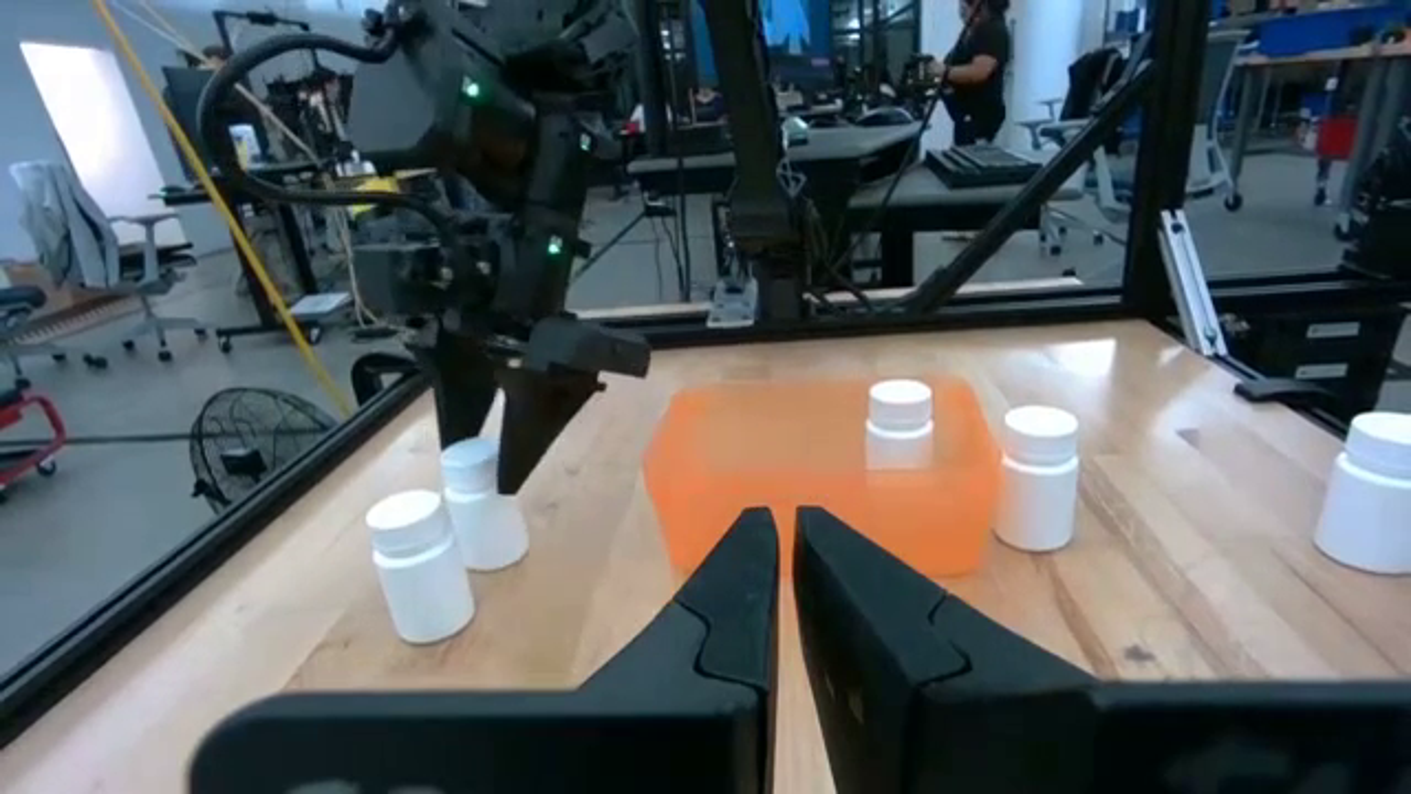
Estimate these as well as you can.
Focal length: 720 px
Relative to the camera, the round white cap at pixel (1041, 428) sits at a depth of 0.368 m.
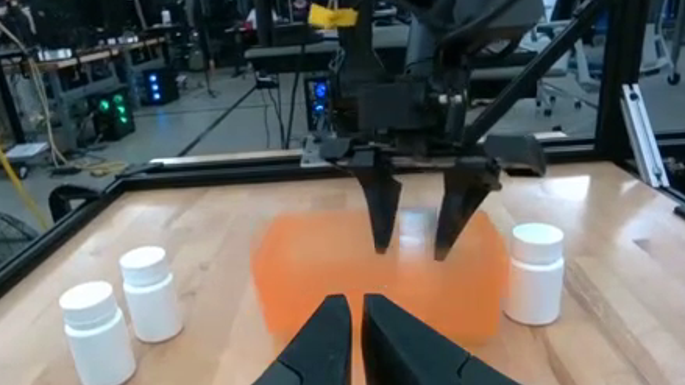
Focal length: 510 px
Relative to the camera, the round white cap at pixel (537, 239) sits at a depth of 0.367 m.
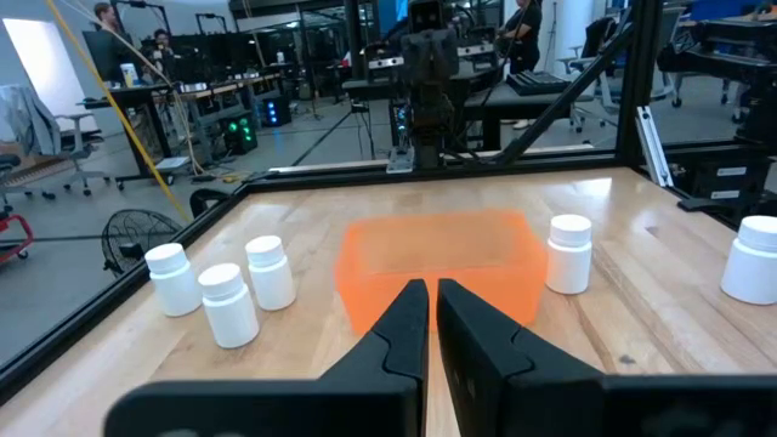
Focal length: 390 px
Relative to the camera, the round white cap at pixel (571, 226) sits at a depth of 0.368 m.
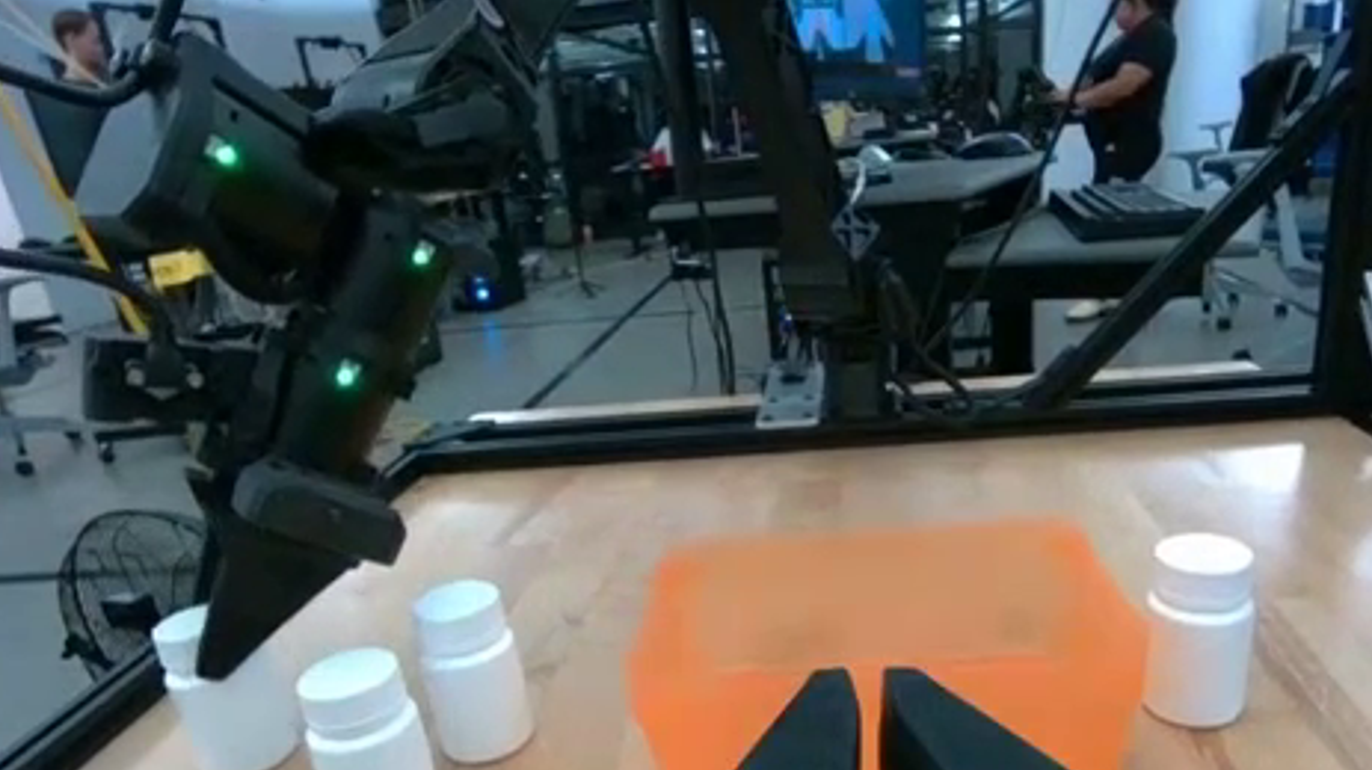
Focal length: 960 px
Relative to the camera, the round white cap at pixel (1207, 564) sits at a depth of 0.369 m.
